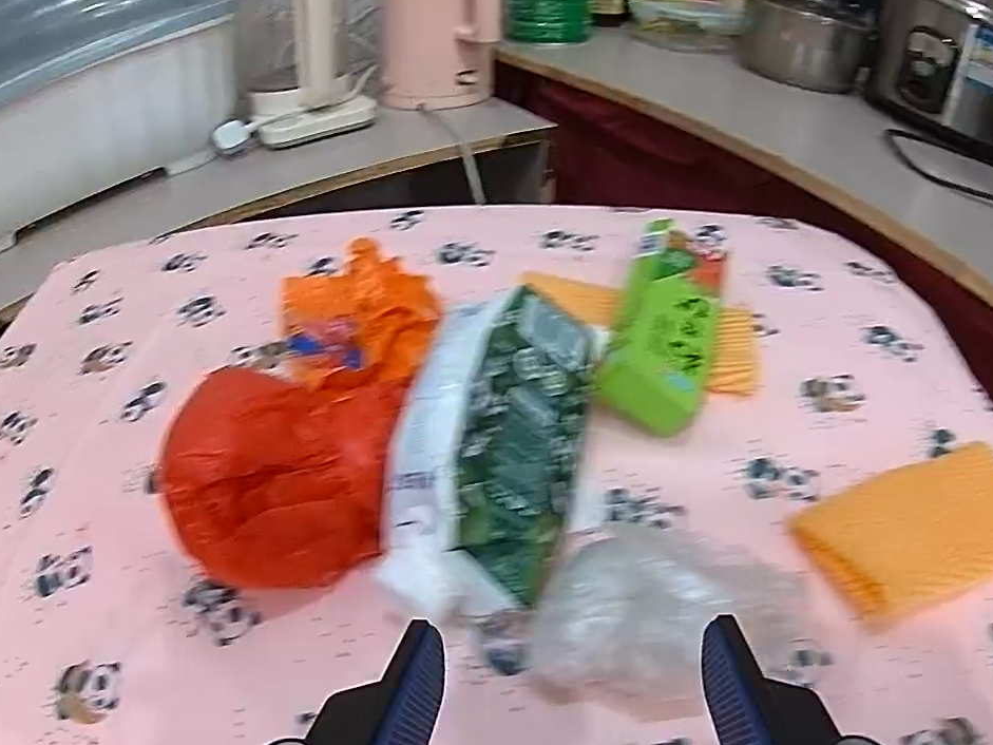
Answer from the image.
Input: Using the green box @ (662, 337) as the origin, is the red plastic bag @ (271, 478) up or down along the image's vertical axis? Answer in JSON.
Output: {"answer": "down"}
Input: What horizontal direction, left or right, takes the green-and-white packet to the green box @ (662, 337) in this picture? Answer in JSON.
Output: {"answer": "right"}
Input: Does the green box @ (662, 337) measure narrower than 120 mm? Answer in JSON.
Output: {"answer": true}
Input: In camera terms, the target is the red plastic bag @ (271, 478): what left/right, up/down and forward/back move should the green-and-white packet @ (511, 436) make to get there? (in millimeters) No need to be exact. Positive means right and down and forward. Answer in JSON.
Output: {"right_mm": -84, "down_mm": 15, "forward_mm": -22}
